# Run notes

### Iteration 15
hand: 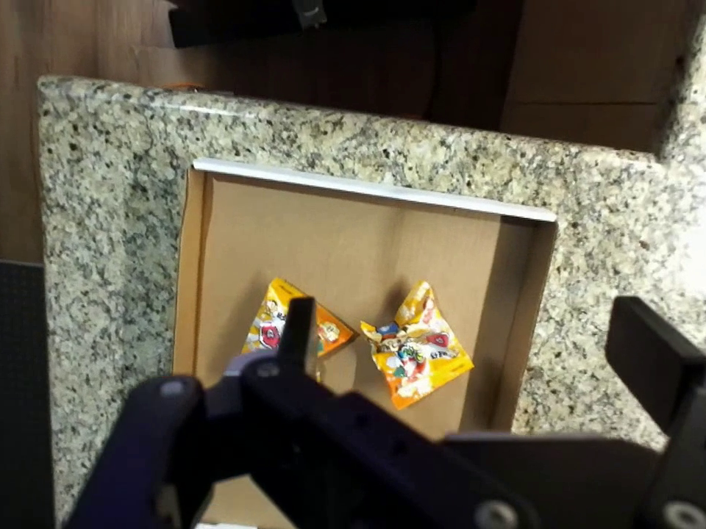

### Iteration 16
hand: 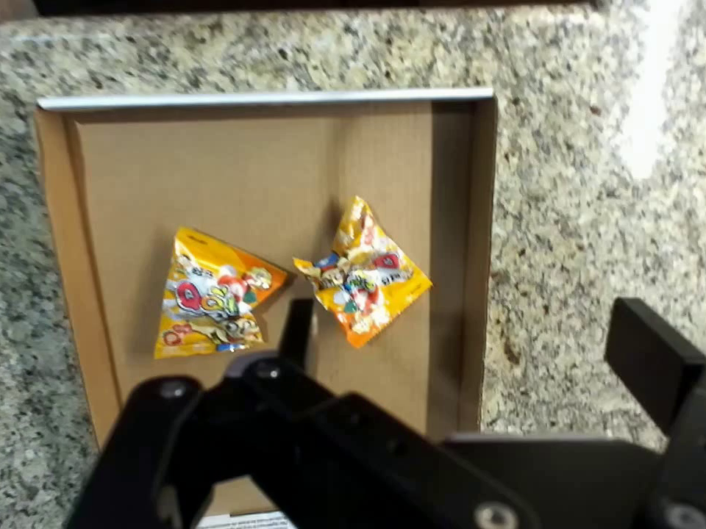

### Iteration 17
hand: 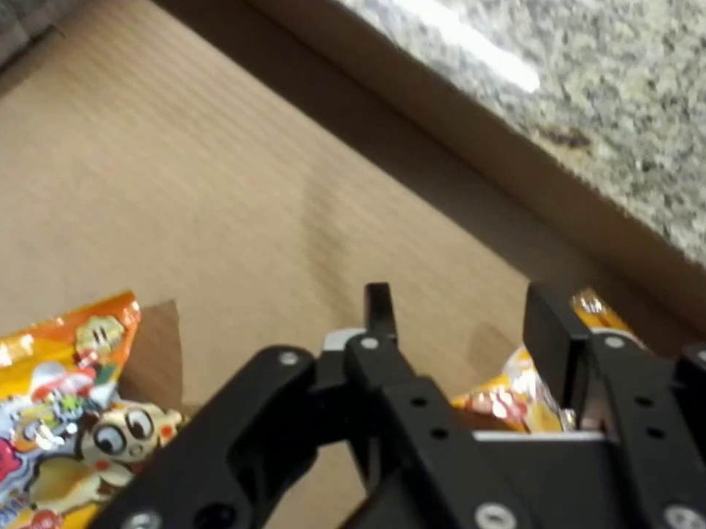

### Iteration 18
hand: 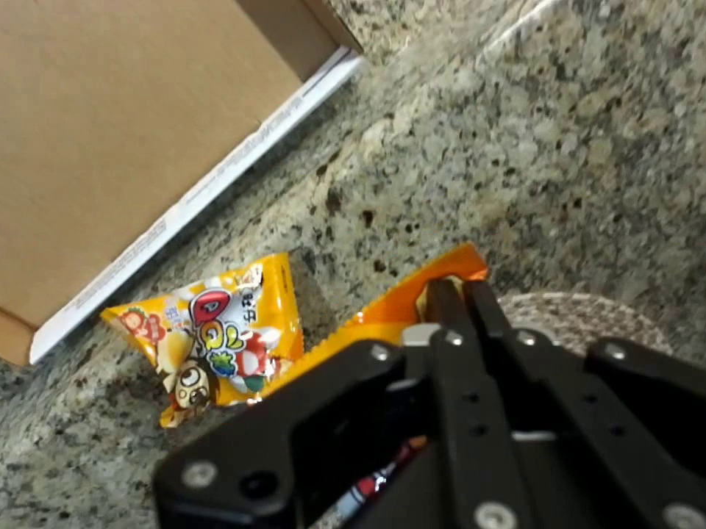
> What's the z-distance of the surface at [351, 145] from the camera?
31 cm
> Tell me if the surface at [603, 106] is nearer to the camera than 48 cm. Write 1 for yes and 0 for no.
1
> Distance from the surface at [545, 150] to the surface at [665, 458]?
28 cm
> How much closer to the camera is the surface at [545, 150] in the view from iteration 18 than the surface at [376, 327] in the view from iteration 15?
20 cm
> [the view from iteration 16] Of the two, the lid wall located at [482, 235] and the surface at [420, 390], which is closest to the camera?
The lid wall located at [482, 235]
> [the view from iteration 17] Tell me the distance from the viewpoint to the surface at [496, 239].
28 cm
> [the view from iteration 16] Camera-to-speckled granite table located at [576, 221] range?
48 cm
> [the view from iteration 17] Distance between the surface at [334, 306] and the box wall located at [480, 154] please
11 cm
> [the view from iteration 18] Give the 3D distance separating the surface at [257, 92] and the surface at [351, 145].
11 cm
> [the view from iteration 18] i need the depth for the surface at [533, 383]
11 cm
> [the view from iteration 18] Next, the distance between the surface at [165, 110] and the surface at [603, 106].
28 cm
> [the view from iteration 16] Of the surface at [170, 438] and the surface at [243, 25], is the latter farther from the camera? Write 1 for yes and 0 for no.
1
